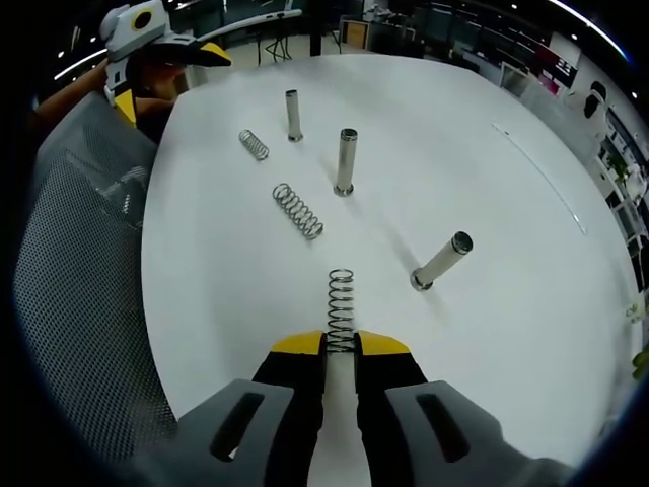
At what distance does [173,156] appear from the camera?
0.693 feet

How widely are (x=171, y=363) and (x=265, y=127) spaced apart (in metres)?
0.26

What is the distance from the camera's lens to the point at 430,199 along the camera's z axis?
17.7cm

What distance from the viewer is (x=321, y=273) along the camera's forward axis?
0.465ft

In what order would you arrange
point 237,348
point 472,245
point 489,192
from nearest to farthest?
point 472,245
point 237,348
point 489,192

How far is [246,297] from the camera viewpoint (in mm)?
131

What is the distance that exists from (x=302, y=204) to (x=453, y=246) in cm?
11.3

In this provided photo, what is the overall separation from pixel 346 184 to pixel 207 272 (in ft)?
0.42

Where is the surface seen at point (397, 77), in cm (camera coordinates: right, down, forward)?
(14.4, -36.6, 36.2)

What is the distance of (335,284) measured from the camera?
13.8 centimetres

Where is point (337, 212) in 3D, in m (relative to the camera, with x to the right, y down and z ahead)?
(0.004, -0.023, 0.167)

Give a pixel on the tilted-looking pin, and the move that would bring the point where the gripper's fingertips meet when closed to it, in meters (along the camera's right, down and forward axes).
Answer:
(441, 261), offset (0.055, -0.051, -0.019)

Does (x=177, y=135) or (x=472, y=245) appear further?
(x=177, y=135)

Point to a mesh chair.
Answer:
[81,254]

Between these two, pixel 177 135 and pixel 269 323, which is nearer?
pixel 269 323

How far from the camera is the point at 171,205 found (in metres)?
0.17

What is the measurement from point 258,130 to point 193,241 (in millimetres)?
158

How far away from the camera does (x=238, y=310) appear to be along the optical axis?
127 millimetres

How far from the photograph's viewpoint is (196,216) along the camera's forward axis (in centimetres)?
16.3
